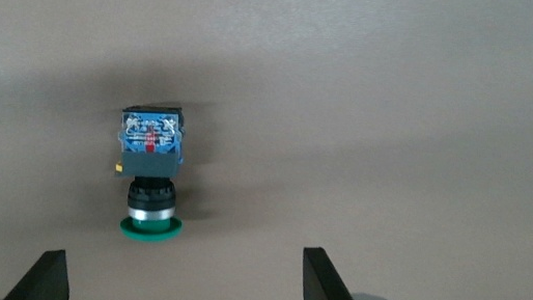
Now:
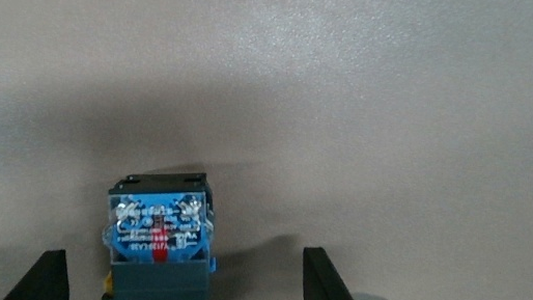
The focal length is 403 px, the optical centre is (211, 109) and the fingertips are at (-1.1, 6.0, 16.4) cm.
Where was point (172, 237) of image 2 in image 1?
[157, 138]
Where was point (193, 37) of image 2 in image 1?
[190, 25]
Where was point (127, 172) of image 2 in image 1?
[133, 103]
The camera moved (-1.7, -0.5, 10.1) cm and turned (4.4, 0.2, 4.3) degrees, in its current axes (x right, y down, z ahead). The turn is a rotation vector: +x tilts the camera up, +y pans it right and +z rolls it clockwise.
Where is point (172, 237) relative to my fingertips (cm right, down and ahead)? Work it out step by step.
Same point in image 1: (157, 138)
Lens distortion: small
Without the rotation = (157, 138) rotated by (-4.4, -0.2, -4.3) degrees = (159, 173)
Disparity in y = 173 - 237 = -64 px
Pixels from centre = 173 - 109 = 64 px
Depth = (focal length * move down - pixels from centre * move ahead) / disparity = (403 * (-0.5) - 64 * 10.1) / (-64) = (-201.5 - 646.4) / (-64) = -847.9 / (-64) = 13.2 cm
Right of the camera = (x - centre x) * depth / focal length = (172 - 211) * 13.2 / 403 = -1.3 cm
Down from the camera = (y - centre y) * depth / focal length = (237 - 109) * 13.2 / 403 = 4.2 cm
From the fingertips = (right, down, depth) - fingertips = (-1.3, 4.2, 13.2) - (-1.1, 6.0, 16.4) = (-0.2, -1.8, -3.2) cm
Between the fingers? no
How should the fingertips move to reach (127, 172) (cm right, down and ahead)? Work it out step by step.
Same point in image 1: (133, 103)
Lens distortion: small
Without the rotation = (133, 103) rotated by (-4.4, -0.2, -4.3) degrees = (132, 140)
Disparity in y = 140 - 172 = -32 px
Pixels from centre = 140 - 109 = 31 px
Depth = (focal length * move down - pixels from centre * move ahead) / disparity = (403 * (-0.5) - 31 * 10.1) / (-32) = (-201.5 - 313.1) / (-32) = -514.6 / (-32) = 16.1 cm
Right of the camera = (x - centre x) * depth / focal length = (127 - 211) * 16.1 / 403 = -3.4 cm
Down from the camera = (y - centre y) * depth / focal length = (172 - 109) * 16.1 / 403 = 2.5 cm
From the fingertips = (right, down, depth) - fingertips = (-3.4, 2.5, 16.1) - (-1.1, 6.0, 16.4) = (-2.3, -3.5, -0.3) cm
Between the fingers? no
